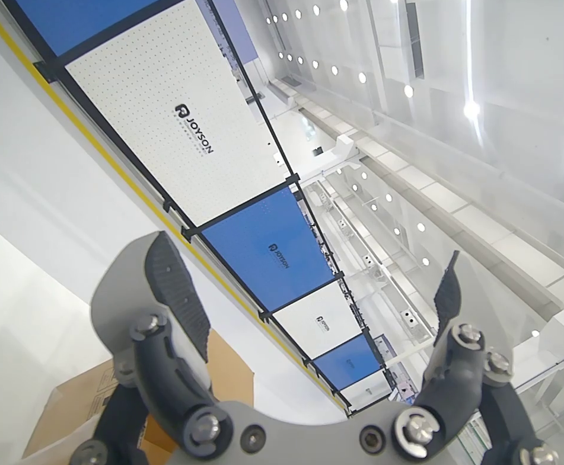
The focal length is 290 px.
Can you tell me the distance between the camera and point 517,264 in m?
7.47

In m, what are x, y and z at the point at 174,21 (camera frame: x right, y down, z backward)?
(-0.698, -1.366, -1.876)

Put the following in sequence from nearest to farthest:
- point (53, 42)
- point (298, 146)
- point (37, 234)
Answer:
point (37, 234) → point (53, 42) → point (298, 146)

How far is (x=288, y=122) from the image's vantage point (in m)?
15.54

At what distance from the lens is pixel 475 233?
28.498 ft

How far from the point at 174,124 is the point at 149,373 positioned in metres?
2.40

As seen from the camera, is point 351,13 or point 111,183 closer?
point 111,183

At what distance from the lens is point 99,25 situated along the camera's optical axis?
1.82 metres

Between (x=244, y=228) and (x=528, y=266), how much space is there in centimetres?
874.6

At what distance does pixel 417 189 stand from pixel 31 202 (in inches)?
467.14

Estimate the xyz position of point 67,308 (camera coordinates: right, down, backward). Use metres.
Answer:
(-0.380, 0.135, -0.524)

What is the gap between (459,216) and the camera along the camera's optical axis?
938.3cm

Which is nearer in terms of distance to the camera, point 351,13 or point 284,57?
point 351,13

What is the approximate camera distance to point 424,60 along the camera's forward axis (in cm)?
961.7

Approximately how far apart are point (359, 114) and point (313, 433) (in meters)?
16.16

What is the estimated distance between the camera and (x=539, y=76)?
6252 millimetres

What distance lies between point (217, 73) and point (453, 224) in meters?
10.50

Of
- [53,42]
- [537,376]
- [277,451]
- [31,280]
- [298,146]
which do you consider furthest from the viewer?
[298,146]

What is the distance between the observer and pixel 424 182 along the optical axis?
11.15 metres

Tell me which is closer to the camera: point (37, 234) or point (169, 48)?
point (37, 234)

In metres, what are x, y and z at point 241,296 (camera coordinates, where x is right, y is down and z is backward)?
(-0.459, 0.729, -3.267)

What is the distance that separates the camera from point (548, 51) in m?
5.79

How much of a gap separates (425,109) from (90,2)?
11.62m
